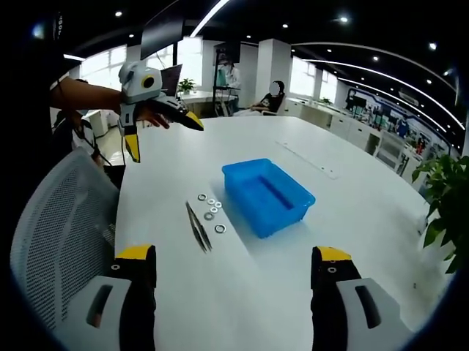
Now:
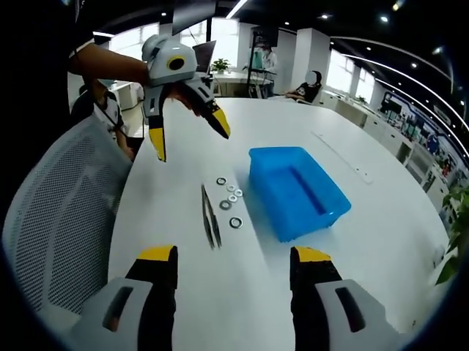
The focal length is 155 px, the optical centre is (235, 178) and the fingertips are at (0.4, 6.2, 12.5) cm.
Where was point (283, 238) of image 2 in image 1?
[262, 235]
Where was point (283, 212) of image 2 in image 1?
[257, 213]
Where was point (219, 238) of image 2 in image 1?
[209, 242]
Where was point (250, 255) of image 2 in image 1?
[237, 253]
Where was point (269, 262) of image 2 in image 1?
[254, 257]
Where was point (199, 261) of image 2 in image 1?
[194, 264]
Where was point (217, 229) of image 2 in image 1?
[206, 236]
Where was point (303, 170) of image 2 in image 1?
[270, 177]
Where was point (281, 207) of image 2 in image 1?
[255, 209]
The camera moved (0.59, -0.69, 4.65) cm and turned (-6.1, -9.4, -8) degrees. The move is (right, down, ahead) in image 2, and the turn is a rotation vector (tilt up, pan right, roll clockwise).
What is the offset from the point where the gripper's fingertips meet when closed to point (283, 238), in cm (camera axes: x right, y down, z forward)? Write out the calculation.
Same point in image 1: (262, 235)
Lens distortion: too large to triangulate
Depth ≈ 18.9 cm
Right of the camera ≈ 6.4 cm
Down from the camera ≈ 7.9 cm
Offset = (right, down, depth) - fingertips = (6.4, 7.9, 18.9) - (0.4, 6.2, 12.5) = (6.0, 1.7, 6.4) cm
Between the fingers? no
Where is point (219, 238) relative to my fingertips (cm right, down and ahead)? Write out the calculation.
Same point in image 1: (209, 242)
Lens distortion: too large to triangulate
Depth ≈ 20.0 cm
Right of the camera ≈ -2.2 cm
Down from the camera ≈ 8.1 cm
Offset = (right, down, depth) - fingertips = (-2.2, 8.1, 20.0) - (0.4, 6.2, 12.5) = (-2.6, 1.9, 7.5) cm
Between the fingers? no
